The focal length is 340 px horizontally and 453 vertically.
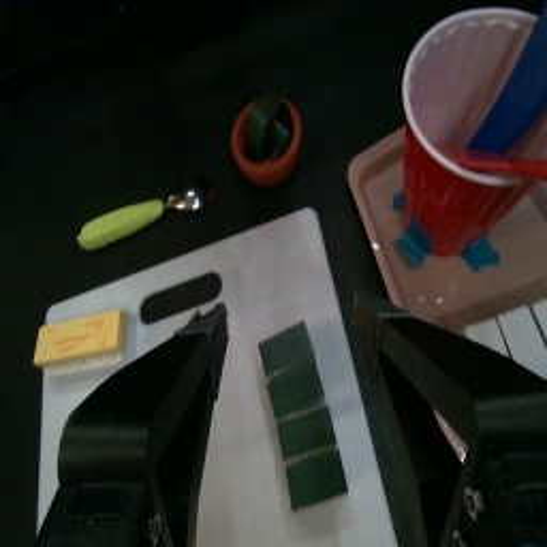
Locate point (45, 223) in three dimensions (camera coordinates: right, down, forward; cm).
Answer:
(-25.0, -4.0, 36.3)

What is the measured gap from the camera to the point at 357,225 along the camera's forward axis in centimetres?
29.8

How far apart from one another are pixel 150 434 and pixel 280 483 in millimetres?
201

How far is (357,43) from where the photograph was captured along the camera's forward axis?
36.1cm

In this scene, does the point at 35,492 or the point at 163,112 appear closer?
the point at 35,492

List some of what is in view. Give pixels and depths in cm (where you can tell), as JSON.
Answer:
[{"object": "white cutting board", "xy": [216, 417]}, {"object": "pink tray", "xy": [432, 287], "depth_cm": 26.9}, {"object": "green segmented strip", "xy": [298, 417], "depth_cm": 22.3}, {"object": "small red bowl", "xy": [268, 135], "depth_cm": 30.7}]

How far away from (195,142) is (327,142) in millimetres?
141

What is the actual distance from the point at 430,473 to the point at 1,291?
414 millimetres

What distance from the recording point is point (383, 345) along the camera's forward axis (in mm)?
117

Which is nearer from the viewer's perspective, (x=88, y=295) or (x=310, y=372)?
(x=310, y=372)

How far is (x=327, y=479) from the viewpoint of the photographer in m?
0.21

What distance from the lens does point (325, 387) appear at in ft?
0.86

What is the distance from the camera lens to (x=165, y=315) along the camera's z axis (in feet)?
1.00

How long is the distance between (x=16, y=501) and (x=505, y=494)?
0.35 metres

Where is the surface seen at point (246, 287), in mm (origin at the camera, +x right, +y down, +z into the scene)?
(-25, 10, 299)

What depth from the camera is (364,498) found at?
0.24m

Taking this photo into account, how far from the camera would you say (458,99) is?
9.71 inches

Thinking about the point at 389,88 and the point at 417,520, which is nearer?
the point at 417,520
